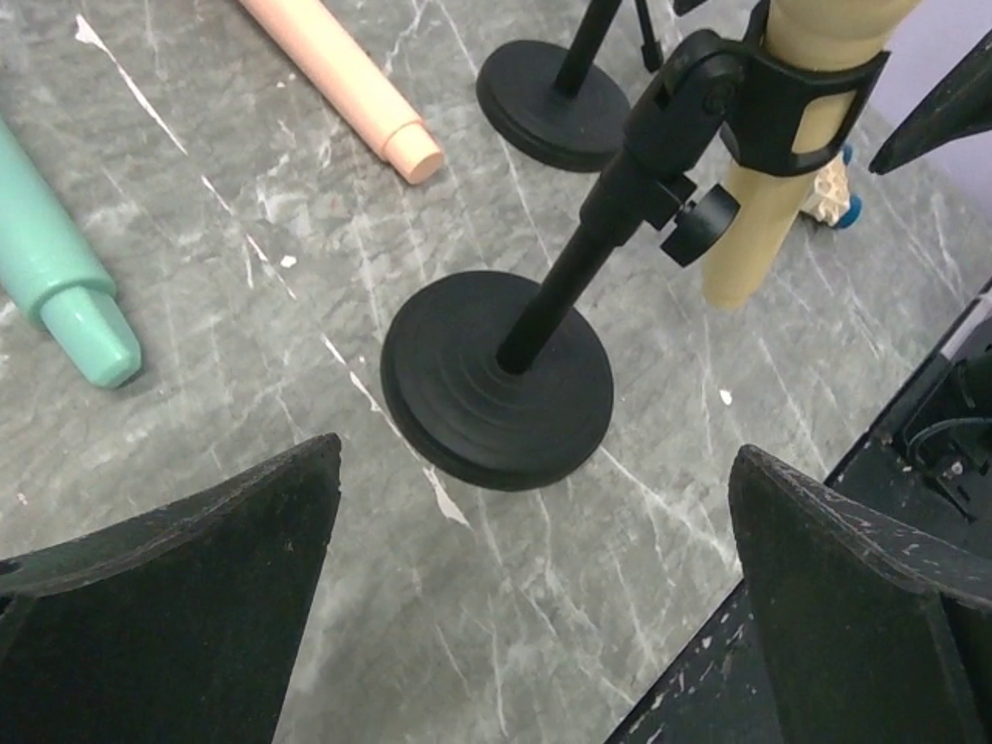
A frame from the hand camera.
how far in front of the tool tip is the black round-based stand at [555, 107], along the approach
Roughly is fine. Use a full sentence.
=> In the gripper's forward direction, the gap from the tips to the black round-based stand at [555, 107] measures 0.32 m.
